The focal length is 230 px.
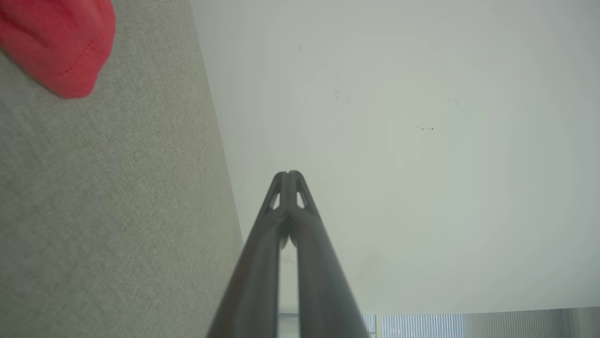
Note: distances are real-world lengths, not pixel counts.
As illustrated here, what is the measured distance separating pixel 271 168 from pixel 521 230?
90.8 centimetres

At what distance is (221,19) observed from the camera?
480mm

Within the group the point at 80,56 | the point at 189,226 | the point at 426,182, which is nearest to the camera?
the point at 80,56

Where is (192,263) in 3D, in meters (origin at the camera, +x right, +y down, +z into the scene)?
(-0.132, 0.126, 0.285)

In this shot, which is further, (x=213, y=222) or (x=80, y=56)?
(x=213, y=222)

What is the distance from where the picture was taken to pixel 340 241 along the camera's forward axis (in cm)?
87.4

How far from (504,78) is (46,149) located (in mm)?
787

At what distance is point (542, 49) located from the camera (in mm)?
496

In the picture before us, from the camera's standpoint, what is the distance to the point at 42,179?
120 mm

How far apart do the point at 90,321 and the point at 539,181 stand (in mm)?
1054

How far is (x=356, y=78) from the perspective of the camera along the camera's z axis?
1.793 feet

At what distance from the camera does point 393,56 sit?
1.702ft

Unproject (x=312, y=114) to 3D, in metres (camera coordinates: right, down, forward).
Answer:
(0.036, -0.123, 0.596)

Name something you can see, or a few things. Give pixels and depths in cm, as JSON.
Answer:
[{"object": "red cloth", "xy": [56, 42], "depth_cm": 10.5}]

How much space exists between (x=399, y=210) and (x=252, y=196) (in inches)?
19.68

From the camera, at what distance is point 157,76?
0.728 feet

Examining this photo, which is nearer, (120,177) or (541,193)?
(120,177)

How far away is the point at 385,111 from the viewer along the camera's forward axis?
1.945 feet
